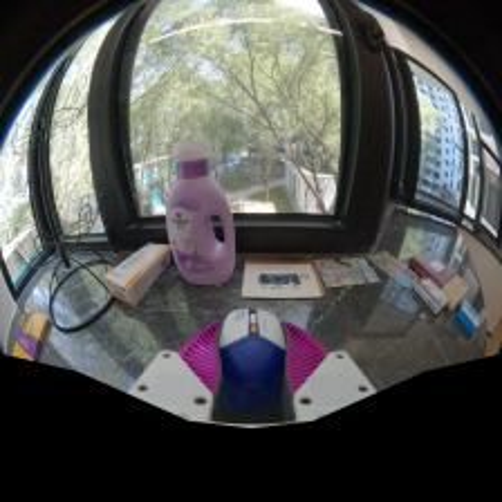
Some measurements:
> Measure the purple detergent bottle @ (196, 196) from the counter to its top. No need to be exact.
26 cm
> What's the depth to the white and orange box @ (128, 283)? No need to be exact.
31 cm
